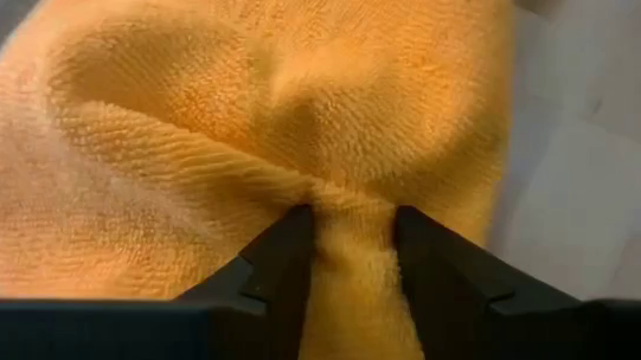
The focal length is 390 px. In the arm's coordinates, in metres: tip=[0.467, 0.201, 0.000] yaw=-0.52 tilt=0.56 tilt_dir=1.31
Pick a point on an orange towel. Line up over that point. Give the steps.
Orange towel: pixel (351, 254)
Going straight down, the gripper lands at: (359, 227)
Offset right in the image: about -0.002 m
Offset up in the image: about -0.007 m
Image right, in the arm's axes = (cos(yaw), sin(yaw)) = (cos(-0.52), sin(-0.52)) = (0.868, -0.497)
Image up, in the arm's axes = (-sin(yaw), cos(yaw)) = (0.497, 0.868)
Move = offset right * image right + offset up * image up = -0.002 * (0.868, -0.497) + (-0.007) * (0.497, 0.868) = (-0.005, -0.005) m
New position = tip + move = (0.467, 0.201) + (-0.005, -0.005) = (0.462, 0.196) m
Distance to move = sqrt((-0.005)^2 + (-0.005)^2) = 0.007 m
Lined up already (within 0.02 m)? 0.007 < 0.02, so yes
